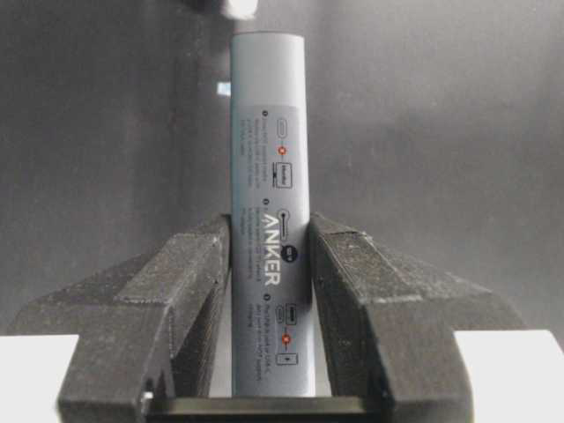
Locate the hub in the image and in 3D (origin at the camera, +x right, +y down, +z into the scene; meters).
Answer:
(269, 176), at (-0.001, -0.009, 0.155)

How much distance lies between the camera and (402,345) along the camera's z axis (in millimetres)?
80

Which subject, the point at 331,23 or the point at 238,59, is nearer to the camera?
the point at 238,59

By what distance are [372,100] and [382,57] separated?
0.071 ft

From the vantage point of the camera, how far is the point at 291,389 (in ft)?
0.492

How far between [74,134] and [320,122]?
0.106 metres

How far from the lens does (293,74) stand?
159 millimetres

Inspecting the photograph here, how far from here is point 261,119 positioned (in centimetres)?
15.7

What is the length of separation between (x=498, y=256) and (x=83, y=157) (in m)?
0.187

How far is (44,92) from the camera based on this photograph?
9.38 inches

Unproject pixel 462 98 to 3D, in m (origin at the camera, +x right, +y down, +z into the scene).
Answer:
(0.089, -0.051, 0.262)

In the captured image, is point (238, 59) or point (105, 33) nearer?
point (238, 59)

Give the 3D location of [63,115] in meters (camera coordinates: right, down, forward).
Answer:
(-0.088, -0.039, 0.238)

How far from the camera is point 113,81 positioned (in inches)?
9.55

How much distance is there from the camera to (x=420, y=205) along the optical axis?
0.822 feet

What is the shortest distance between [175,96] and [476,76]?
0.461 ft

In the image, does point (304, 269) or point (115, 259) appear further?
point (115, 259)

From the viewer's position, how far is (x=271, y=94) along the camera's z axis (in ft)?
0.517
